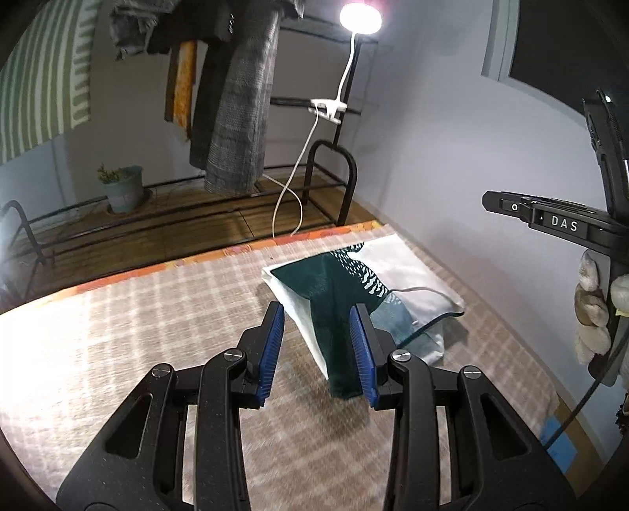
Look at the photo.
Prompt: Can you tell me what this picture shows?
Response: Two black gripper fingers with blue pads reach over a checkered cloth toward a crumpled green and white item, with a black metal rack, hanging clothes, a potted plant and a lit lamp behind.

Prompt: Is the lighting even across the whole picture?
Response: No, the lighting is uneven, with a bright glare on the left and darker areas elsewhere.

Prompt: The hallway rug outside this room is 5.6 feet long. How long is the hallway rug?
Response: The hallway rug is 5.6 feet long.

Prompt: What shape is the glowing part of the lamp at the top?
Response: The glowing part of the lamp is rounded, like a flattened oval.

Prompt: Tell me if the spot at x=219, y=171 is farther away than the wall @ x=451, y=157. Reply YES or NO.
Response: NO

